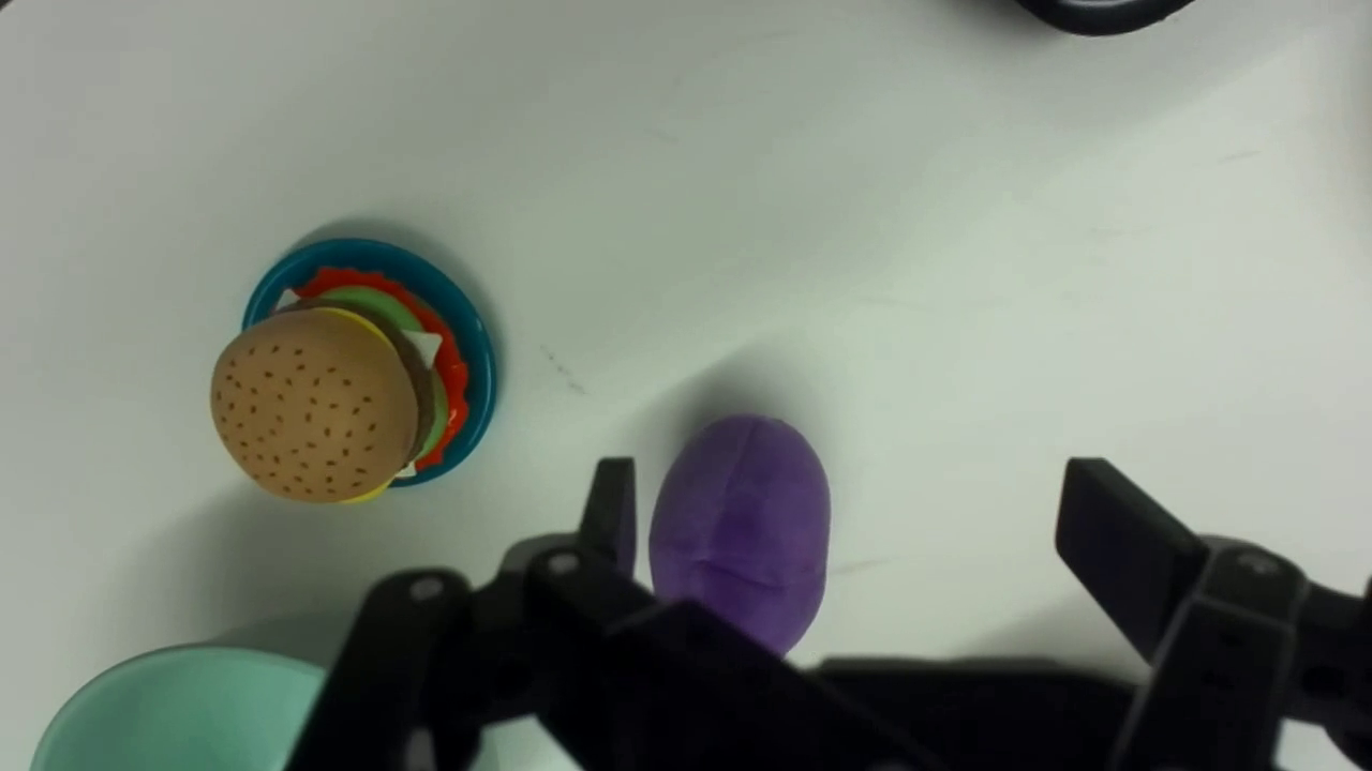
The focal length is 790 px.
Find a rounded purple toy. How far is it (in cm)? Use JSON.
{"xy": [741, 517], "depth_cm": 24.2}
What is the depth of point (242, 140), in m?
0.293
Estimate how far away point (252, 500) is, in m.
0.333
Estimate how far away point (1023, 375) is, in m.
0.291
